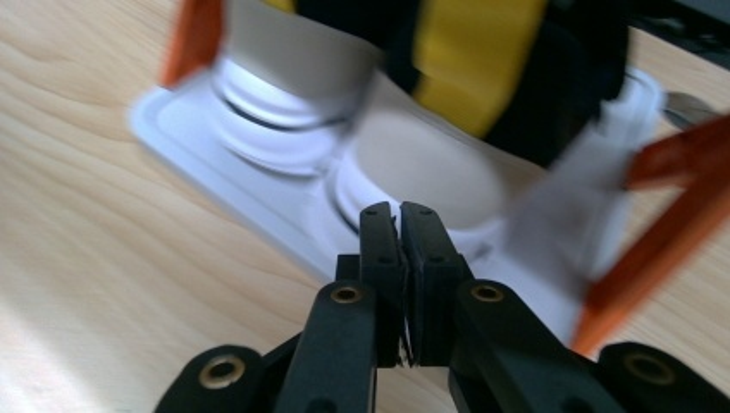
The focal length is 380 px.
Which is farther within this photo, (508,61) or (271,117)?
(271,117)

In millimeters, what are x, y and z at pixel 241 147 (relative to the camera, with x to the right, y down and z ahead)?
(-57, -27, 174)

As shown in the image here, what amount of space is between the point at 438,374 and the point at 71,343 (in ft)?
0.48

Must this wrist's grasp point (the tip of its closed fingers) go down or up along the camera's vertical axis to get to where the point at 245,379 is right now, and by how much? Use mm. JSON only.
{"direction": "down", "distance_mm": 19}

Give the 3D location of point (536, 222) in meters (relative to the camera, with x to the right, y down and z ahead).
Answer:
(0.089, 0.009, 0.193)

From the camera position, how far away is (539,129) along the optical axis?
0.12 m

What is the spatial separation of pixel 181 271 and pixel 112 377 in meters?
0.05

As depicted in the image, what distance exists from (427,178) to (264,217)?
0.256ft

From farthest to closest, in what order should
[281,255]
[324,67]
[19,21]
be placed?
[19,21]
[281,255]
[324,67]

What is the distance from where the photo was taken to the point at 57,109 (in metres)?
0.20

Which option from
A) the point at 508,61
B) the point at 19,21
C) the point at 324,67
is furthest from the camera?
the point at 19,21

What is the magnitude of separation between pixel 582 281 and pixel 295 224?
140mm

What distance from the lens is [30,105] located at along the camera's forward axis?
199mm

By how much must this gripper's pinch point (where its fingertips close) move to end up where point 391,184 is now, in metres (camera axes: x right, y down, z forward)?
(0.002, -0.015, 0.041)

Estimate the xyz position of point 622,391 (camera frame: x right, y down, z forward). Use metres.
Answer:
(0.037, 0.026, 0.053)

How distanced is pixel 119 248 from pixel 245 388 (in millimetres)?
145

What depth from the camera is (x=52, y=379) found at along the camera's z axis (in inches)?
5.37

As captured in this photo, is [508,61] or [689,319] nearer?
[508,61]

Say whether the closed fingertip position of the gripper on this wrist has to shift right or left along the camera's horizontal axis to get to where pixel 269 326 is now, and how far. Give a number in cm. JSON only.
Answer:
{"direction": "left", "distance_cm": 4.9}

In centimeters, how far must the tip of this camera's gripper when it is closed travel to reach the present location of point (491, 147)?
4.7

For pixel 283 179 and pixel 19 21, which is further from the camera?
pixel 19 21

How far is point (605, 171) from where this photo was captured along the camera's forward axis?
0.723 feet

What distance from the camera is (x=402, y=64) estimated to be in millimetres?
126

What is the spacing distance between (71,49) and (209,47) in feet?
0.30

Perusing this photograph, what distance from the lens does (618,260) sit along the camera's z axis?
16.1cm

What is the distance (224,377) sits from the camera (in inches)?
2.17

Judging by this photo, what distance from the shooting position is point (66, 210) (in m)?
0.17
